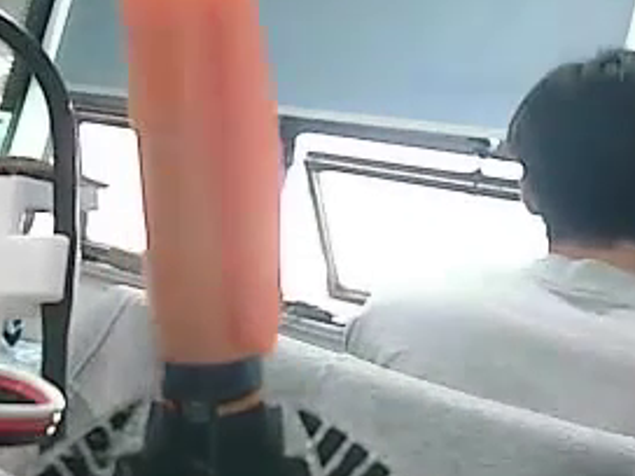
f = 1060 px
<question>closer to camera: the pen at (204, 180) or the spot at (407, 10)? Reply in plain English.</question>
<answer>Of the pen at (204, 180) and the spot at (407, 10), the camera is closer to the pen at (204, 180).</answer>
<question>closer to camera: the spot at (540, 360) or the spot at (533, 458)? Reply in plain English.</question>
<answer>Of the spot at (540, 360) and the spot at (533, 458), the camera is closer to the spot at (533, 458).</answer>
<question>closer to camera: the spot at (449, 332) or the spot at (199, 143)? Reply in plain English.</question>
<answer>Of the spot at (449, 332) and the spot at (199, 143), the camera is closer to the spot at (199, 143).</answer>
